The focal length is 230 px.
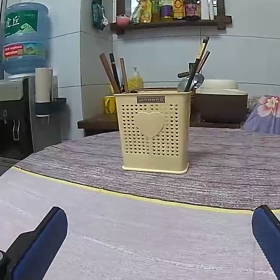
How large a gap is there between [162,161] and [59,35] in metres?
1.072

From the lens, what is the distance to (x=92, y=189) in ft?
1.276

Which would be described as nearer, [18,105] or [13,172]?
[13,172]

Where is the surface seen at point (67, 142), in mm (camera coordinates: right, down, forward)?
(-231, 6, 709)

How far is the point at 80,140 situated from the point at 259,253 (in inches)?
24.74

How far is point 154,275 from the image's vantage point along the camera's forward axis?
0.193 meters

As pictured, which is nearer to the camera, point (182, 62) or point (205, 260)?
point (205, 260)

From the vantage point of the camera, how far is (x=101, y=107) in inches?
54.90

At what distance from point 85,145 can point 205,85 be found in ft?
1.820

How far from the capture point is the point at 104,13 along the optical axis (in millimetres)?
1229

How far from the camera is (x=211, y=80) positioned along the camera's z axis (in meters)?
0.898

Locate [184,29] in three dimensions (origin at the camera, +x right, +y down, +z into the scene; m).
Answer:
(0.271, -0.697, 1.316)

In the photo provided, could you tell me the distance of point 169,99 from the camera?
0.402 m

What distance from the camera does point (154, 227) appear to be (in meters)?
0.273

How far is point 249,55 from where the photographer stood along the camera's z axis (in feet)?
4.041

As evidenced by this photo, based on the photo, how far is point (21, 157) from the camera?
1.077m

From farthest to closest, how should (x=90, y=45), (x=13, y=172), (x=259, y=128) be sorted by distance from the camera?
(x=90, y=45) → (x=259, y=128) → (x=13, y=172)

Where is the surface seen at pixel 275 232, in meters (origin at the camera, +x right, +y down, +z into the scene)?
(0.056, 0.039, 0.079)

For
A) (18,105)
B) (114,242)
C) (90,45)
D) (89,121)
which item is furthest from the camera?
(90,45)

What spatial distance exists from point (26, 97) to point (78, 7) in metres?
0.558

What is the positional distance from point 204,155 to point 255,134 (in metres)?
0.262

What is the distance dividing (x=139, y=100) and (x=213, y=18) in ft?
3.619
